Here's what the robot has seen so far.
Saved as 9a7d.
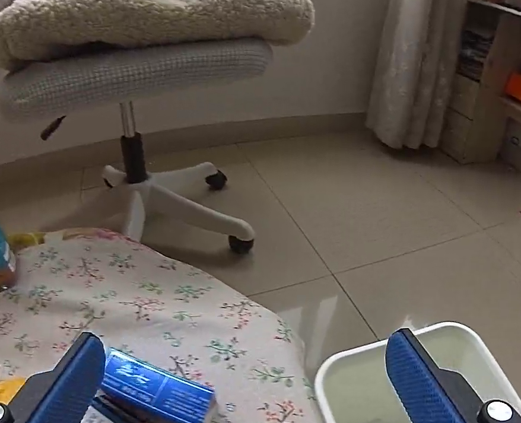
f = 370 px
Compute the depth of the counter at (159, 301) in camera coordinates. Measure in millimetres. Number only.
430
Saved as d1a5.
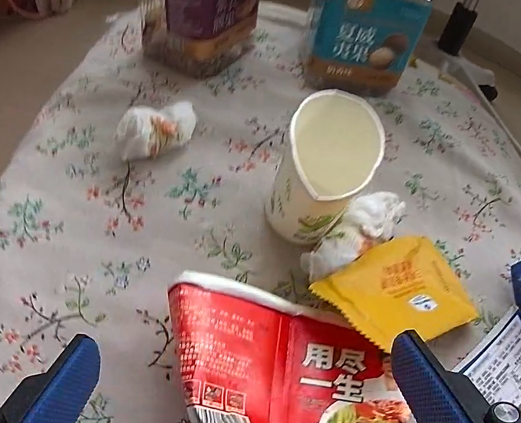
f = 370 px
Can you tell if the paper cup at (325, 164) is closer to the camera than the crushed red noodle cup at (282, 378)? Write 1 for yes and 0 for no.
0
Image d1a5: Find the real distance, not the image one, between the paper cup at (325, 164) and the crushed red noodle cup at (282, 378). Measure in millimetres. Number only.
110
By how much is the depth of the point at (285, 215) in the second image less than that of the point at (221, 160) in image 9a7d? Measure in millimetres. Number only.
1071
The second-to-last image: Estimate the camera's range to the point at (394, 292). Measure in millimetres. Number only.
801
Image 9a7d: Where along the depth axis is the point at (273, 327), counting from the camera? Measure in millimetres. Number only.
397
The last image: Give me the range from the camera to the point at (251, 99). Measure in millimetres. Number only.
310
